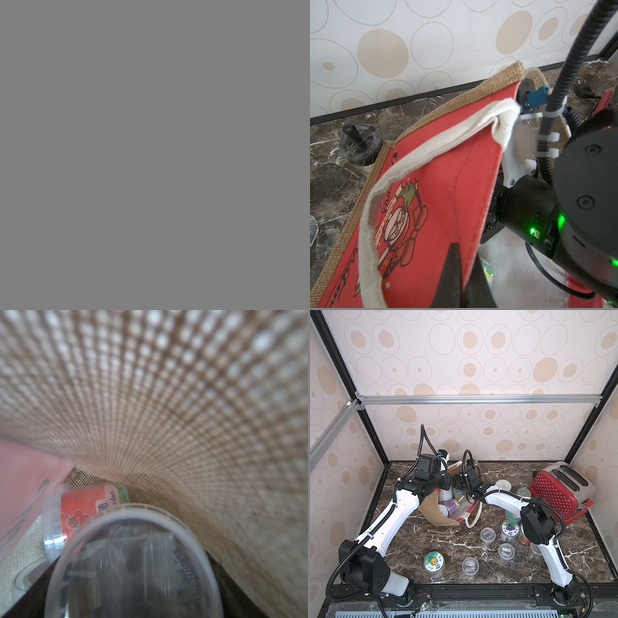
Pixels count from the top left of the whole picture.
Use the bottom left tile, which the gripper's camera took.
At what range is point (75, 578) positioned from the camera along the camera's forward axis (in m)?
0.07

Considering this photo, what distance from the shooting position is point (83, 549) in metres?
0.07

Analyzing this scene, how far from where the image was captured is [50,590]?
0.06 meters

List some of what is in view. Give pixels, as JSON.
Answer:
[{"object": "clear-lidded cup", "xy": [133, 566]}, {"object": "red-labelled jar", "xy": [80, 515]}]

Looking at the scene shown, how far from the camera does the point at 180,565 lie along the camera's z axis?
74mm

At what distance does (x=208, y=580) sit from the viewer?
7.2cm
